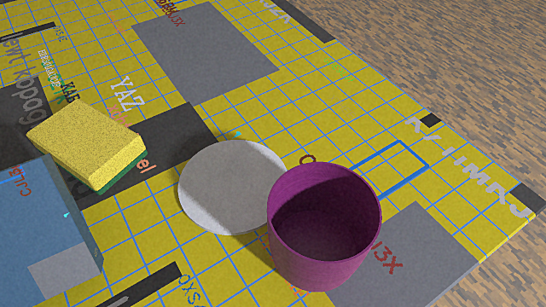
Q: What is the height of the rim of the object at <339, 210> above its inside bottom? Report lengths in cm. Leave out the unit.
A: 6.1
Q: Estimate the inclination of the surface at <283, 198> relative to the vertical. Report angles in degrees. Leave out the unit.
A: 2
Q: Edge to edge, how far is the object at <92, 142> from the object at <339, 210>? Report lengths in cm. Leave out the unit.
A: 13.7
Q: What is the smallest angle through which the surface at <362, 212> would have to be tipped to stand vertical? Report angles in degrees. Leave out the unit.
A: 2
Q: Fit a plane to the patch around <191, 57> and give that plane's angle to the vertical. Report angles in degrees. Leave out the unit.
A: 90
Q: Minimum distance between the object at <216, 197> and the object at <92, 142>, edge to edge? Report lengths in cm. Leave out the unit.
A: 4.0
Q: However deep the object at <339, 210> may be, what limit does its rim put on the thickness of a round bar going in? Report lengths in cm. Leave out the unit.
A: 6.9
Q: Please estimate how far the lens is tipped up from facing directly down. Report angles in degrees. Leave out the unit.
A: 38
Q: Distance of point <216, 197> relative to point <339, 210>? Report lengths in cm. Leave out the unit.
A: 10.1
